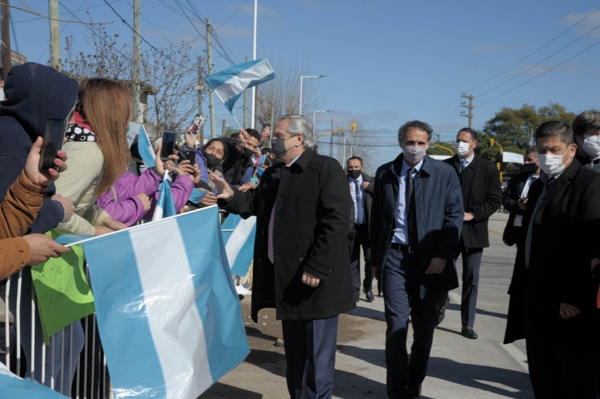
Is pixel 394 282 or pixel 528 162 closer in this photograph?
pixel 394 282

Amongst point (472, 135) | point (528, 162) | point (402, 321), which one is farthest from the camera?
point (528, 162)

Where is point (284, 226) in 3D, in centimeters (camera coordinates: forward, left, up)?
(414, 10, -18)

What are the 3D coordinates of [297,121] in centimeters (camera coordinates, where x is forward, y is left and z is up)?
(438, 2, 55)

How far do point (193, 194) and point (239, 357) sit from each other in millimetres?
1615

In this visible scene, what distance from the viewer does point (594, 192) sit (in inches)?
143

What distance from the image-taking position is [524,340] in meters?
6.68

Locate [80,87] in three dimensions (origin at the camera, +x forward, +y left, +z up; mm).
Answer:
(3531, 1258, 638)

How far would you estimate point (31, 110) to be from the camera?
2.68m

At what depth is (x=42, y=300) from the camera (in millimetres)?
2867

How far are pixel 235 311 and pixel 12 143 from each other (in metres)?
1.65

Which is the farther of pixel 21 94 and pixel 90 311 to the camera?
pixel 90 311

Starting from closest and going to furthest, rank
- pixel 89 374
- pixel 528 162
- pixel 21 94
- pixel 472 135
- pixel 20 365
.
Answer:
pixel 21 94 → pixel 20 365 → pixel 89 374 → pixel 472 135 → pixel 528 162

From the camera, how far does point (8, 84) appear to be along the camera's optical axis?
2.73 metres

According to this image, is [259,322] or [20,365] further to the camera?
[259,322]

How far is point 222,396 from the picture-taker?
474cm

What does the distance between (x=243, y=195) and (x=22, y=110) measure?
2.08 m

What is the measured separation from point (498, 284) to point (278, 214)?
7.35m

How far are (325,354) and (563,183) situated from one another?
1.85 meters

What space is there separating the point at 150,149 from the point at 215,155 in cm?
281

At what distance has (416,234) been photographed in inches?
186

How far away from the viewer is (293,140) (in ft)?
14.1

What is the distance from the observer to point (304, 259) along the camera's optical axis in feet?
13.4
